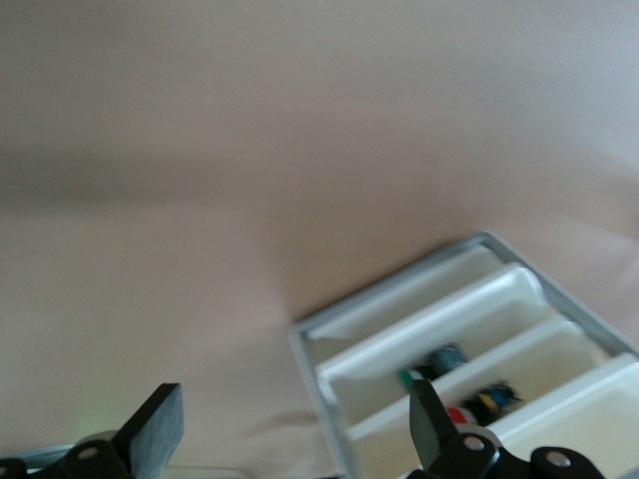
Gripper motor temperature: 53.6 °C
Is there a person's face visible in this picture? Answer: No, there is no face visible in the picture.
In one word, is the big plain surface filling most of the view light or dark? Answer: Light
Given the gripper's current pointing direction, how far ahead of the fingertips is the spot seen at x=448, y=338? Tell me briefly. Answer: Approx. 28.7 cm.
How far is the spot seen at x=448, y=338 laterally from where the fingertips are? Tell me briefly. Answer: Maybe 15.9 cm to the right.
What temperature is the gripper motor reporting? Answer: The gripper motor is reporting 53.6 °C.
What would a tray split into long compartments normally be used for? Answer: It is normally used for keeping small items sorted and organised.
